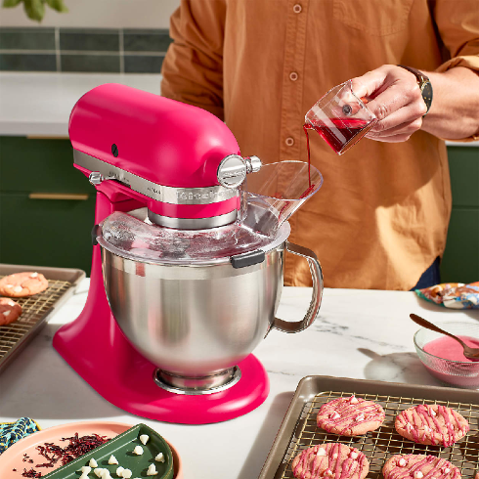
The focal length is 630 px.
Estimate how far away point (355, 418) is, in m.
0.79
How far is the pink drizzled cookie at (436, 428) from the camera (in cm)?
76.7
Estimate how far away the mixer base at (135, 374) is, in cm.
86.7
